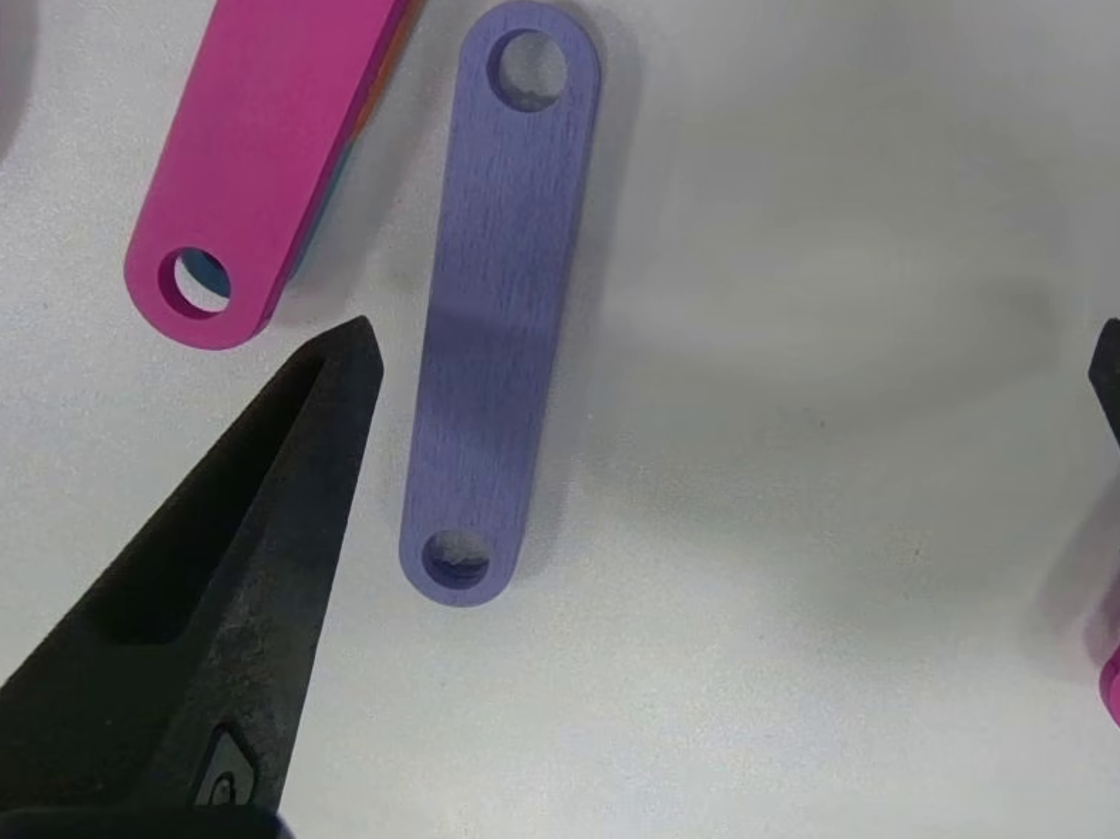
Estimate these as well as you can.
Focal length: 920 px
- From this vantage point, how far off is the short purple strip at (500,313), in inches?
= 5.1
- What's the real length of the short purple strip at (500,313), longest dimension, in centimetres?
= 8.8
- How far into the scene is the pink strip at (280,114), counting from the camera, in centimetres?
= 11.8
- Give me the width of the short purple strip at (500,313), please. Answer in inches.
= 0.8
